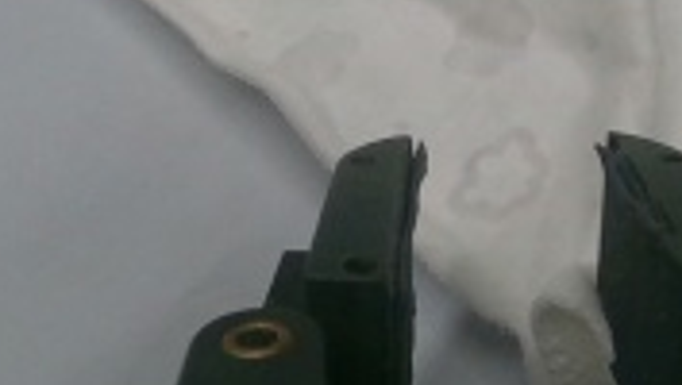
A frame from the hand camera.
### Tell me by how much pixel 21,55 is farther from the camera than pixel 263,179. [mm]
25

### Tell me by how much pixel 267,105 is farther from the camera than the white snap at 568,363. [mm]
52

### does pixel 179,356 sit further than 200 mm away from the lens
No

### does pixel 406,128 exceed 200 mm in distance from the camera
No

